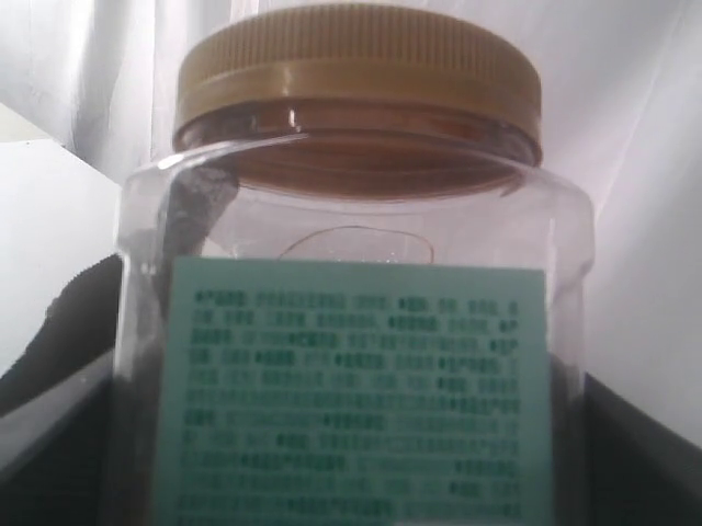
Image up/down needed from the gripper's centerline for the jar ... up
